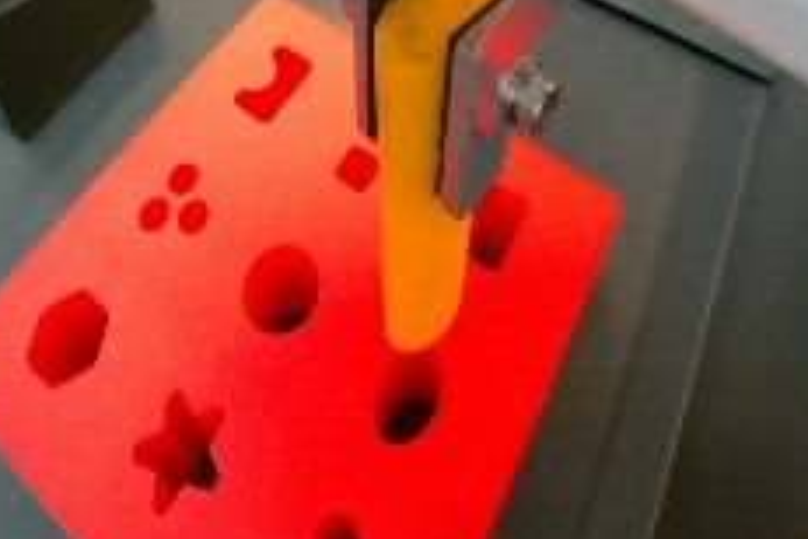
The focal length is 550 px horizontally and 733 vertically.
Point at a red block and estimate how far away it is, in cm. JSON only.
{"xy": [334, 526], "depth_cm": 21.5}
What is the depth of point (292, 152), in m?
0.28
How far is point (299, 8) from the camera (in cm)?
32.9
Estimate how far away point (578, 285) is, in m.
0.25
